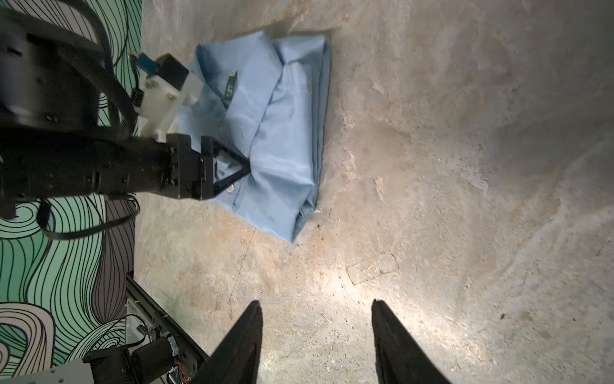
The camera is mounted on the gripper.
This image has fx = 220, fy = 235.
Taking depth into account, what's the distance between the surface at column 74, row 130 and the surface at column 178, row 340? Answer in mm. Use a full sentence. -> Between the surface at column 74, row 130 and the surface at column 178, row 340, the distance is 430 millimeters.
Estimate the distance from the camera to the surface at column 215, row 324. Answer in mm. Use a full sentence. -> From the lens, the surface at column 215, row 324 is about 376 millimeters away.
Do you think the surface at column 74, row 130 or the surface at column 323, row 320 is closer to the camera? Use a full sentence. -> Between the surface at column 323, row 320 and the surface at column 74, row 130, the nearer to the camera turns out to be the surface at column 74, row 130.
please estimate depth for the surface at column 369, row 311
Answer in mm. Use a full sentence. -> From the viewpoint of this photo, the surface at column 369, row 311 is 220 millimeters away.
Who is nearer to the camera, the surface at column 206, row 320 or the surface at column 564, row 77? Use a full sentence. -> For the surface at column 206, row 320 versus the surface at column 564, row 77, closer to the camera is the surface at column 564, row 77.
